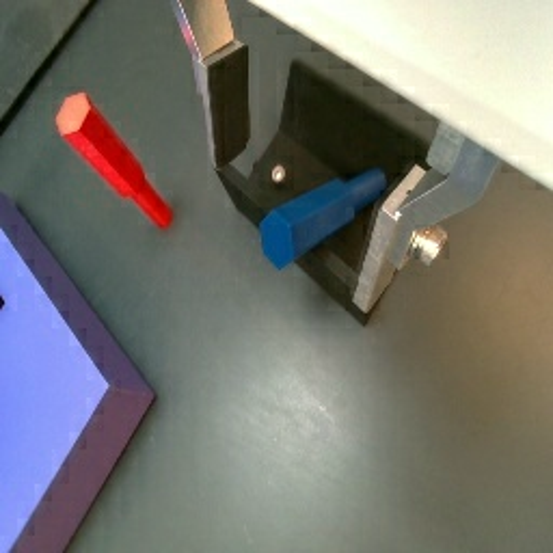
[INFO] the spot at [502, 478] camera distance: 184mm
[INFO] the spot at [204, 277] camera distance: 259mm
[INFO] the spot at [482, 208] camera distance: 221mm
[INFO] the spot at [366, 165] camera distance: 229mm
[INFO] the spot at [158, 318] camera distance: 260mm
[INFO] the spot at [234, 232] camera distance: 262mm
